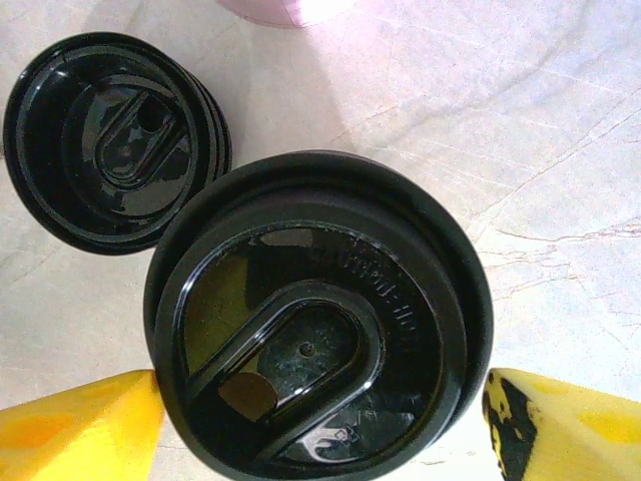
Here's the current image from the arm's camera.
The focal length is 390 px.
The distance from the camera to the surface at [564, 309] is 20.1 centimetres.
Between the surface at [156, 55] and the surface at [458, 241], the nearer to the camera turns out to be the surface at [458, 241].
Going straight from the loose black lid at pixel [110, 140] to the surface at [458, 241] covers 16.1 centimetres.
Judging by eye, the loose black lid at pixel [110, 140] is 17.9 centimetres from the camera.
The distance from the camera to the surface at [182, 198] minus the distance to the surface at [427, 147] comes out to -3.1 centimetres.
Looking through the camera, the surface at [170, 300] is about 8.8 centimetres away.
